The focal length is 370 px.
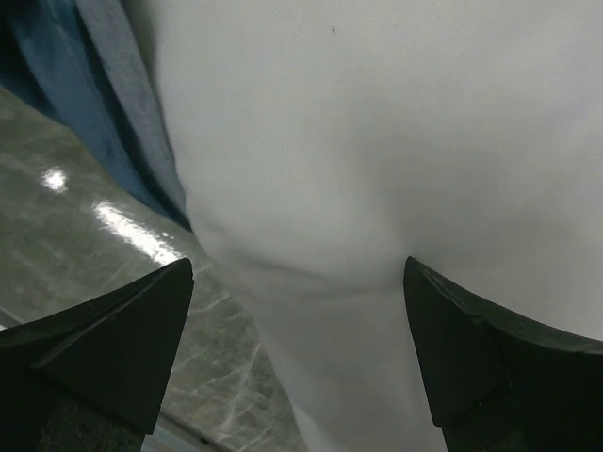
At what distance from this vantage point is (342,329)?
16.2 centimetres

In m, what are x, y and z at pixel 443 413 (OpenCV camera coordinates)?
(0.038, 0.054, 0.105)

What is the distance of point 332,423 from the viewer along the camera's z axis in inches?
7.51

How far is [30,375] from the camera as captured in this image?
0.07 metres

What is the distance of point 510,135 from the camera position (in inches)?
5.35

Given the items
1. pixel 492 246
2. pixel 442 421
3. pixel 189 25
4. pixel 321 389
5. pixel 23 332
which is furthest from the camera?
pixel 321 389

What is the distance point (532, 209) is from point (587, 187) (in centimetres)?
2.3

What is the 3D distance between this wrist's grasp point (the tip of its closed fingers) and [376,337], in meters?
0.05

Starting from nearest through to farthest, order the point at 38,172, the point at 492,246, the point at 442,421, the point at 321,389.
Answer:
the point at 442,421
the point at 492,246
the point at 321,389
the point at 38,172

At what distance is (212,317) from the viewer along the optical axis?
28.7 centimetres

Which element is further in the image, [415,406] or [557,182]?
[415,406]

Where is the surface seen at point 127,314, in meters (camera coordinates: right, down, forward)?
(-0.049, 0.024, 0.099)

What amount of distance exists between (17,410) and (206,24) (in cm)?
11.9

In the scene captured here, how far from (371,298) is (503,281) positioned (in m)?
0.06

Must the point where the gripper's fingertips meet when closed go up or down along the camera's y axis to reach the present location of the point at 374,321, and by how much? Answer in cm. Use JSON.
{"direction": "down", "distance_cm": 2.3}

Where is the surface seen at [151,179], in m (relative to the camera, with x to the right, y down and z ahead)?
(-0.071, -0.020, 0.165)

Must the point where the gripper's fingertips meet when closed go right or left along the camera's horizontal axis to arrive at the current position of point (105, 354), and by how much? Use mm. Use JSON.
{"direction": "left", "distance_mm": 44}

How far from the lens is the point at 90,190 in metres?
0.27

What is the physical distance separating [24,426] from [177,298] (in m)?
0.07

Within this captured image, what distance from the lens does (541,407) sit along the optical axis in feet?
0.20

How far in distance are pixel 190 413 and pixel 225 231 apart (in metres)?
0.21

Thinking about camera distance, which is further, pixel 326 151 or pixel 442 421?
pixel 326 151

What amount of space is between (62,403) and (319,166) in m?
0.10

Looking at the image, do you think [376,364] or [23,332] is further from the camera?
[376,364]

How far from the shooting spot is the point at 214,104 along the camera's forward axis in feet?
0.45

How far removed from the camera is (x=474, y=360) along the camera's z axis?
0.09m

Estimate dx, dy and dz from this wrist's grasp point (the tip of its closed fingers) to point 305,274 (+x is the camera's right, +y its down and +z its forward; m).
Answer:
(0.004, 0.002, -0.001)
